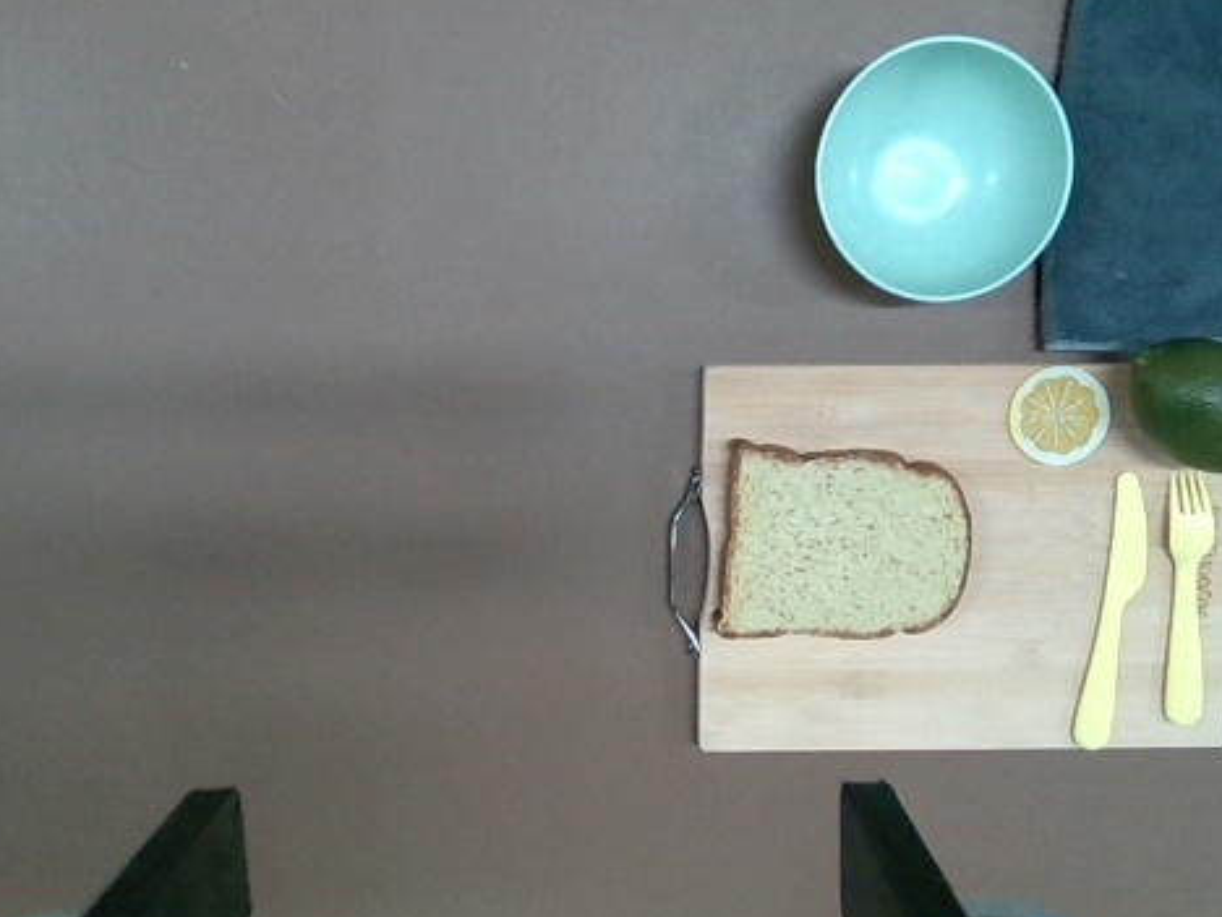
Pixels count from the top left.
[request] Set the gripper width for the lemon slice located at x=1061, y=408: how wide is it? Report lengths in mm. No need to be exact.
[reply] 59
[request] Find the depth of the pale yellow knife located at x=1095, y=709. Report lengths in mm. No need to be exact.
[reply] 612
